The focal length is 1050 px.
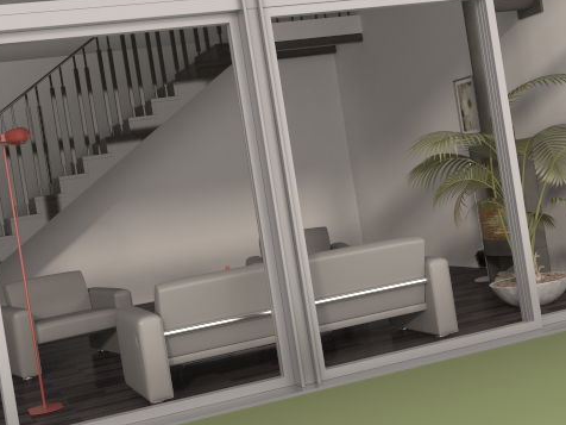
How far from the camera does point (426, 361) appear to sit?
6248 millimetres

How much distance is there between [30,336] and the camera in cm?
818

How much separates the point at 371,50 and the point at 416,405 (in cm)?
764

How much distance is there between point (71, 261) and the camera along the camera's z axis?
12.4m

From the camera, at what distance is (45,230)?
12338 millimetres

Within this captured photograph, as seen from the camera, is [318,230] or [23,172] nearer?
[318,230]

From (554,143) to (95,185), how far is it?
6018 mm

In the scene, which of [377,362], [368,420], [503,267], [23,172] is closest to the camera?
[368,420]

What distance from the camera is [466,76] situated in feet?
33.8

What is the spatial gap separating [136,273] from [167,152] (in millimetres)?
1476

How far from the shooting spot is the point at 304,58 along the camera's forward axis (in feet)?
43.8

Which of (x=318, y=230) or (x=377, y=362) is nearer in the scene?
(x=377, y=362)

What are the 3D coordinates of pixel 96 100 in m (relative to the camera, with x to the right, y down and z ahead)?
(-2.18, -1.32, 12.53)

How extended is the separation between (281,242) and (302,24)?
262 inches

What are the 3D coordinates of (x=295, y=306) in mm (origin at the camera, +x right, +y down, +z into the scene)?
(75, 543, 6144)

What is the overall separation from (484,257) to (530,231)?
1.90 m

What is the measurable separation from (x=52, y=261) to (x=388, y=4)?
7.06m

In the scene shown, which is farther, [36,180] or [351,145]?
[351,145]

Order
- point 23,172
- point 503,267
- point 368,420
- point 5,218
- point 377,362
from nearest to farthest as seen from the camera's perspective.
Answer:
point 368,420 → point 377,362 → point 503,267 → point 23,172 → point 5,218

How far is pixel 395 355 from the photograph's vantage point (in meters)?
6.34

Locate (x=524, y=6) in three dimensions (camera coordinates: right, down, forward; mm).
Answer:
(2092, -1782, 8946)

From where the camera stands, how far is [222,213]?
12988mm

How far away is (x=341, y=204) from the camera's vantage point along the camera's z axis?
13478 mm
